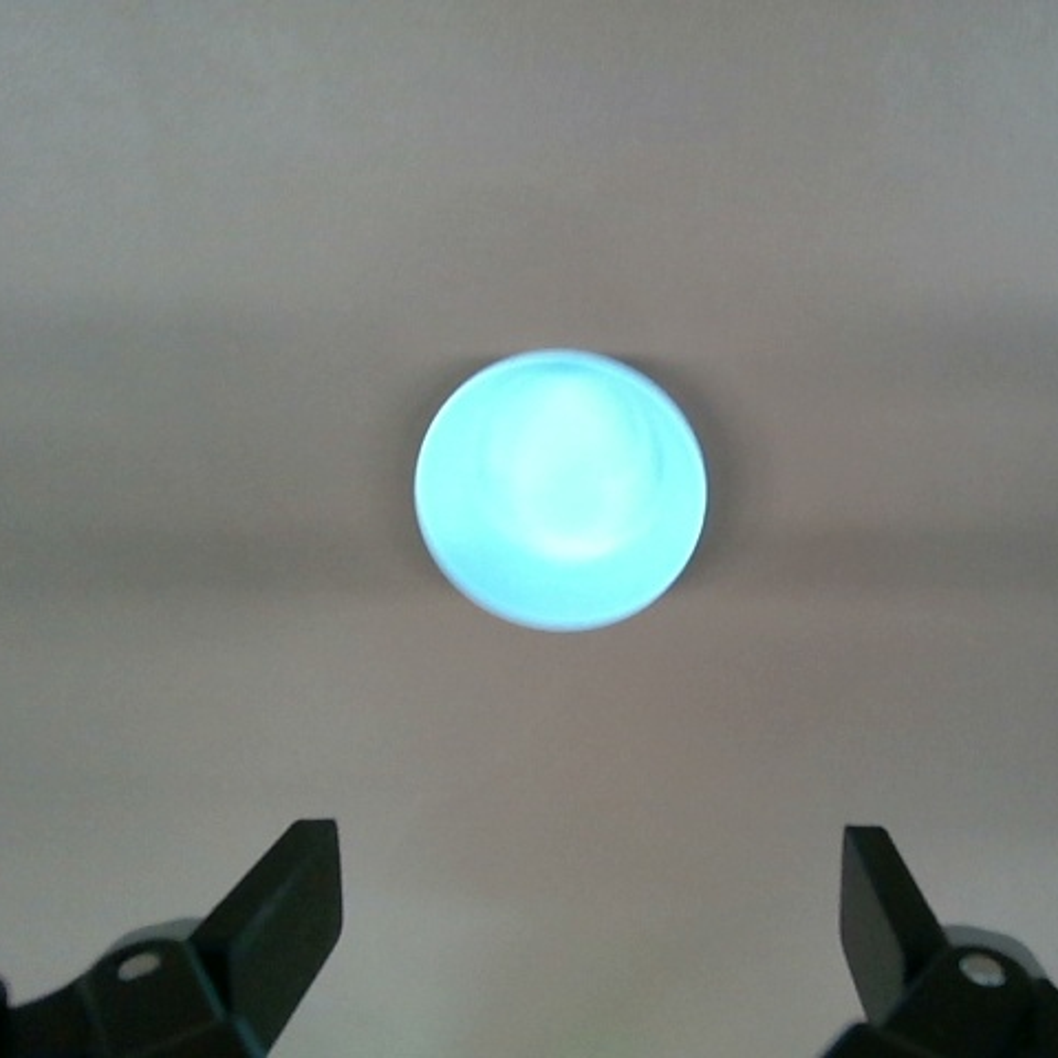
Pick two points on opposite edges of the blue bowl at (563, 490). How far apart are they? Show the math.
Real size ≈ 12.1 cm
Opposite edges: (415, 491), (706, 491)
Size in pixels = 706 − 415 = 291 px
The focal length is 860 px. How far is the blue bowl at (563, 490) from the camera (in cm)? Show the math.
Distance = focal length × real size ÷ size in pixels = 860 × 12.1 ÷ 291 = 35.8 cm
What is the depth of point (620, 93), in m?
0.336
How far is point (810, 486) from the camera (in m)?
0.398
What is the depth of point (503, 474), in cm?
39.1
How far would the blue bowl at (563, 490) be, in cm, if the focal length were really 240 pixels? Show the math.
Distance = focal length × real size ÷ size in pixels = 240 × 12.1 ÷ 291 = 10.0 cm
